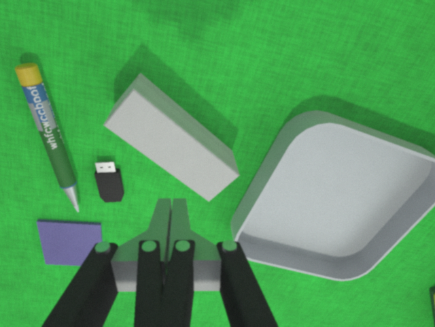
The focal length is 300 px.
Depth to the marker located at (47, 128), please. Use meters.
It's roughly 0.197m from the lens.
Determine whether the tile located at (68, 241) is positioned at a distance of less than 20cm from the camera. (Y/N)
N
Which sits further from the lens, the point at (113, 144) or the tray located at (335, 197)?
It's the tray located at (335, 197).
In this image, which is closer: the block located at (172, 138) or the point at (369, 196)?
The block located at (172, 138) is nearer the lens.
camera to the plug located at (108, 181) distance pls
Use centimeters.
Around 23.1cm.
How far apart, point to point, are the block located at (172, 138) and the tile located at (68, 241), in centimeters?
It's about 15.8cm.
